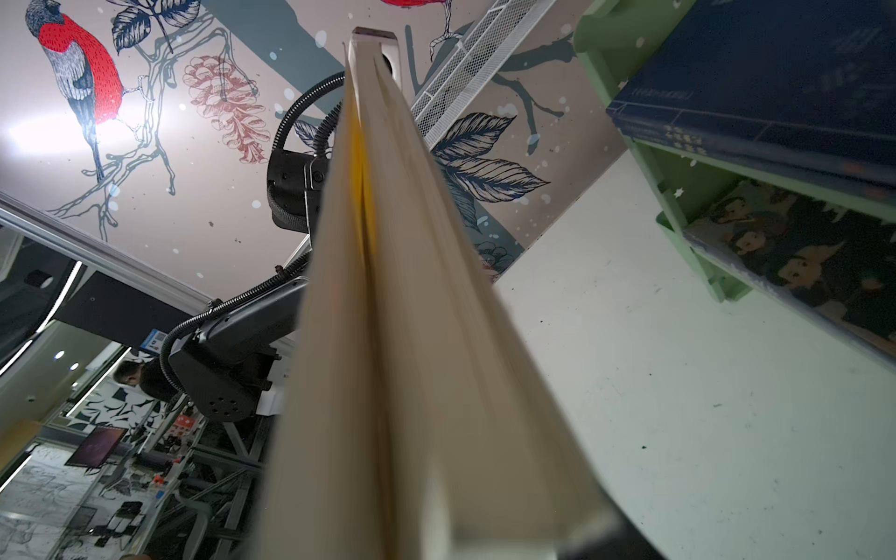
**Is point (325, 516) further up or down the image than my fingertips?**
Down

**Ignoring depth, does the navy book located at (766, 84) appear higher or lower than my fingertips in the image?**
Higher

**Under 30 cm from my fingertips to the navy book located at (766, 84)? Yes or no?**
Yes

